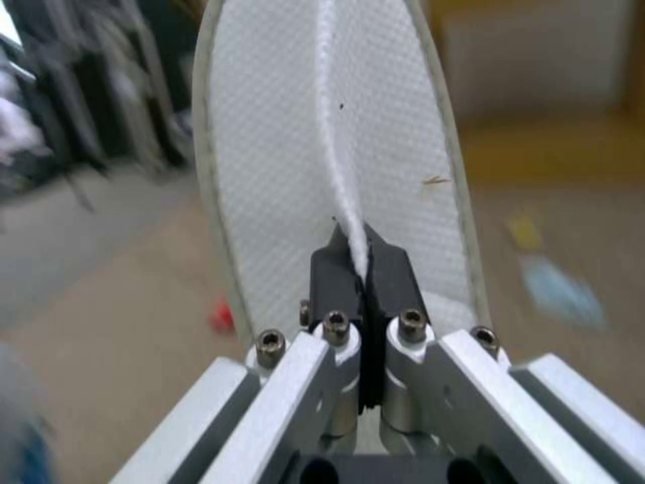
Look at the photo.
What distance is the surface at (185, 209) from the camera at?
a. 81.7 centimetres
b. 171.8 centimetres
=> b.
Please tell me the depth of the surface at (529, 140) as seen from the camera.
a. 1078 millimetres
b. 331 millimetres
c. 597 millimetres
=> a.
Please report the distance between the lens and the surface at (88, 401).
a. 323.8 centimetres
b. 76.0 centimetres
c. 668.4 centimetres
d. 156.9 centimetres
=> b.
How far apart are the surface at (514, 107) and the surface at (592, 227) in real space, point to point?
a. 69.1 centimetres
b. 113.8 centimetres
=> a.
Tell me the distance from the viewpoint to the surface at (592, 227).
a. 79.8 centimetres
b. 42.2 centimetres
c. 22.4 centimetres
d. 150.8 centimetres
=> a.
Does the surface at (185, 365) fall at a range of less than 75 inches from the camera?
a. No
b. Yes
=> b.
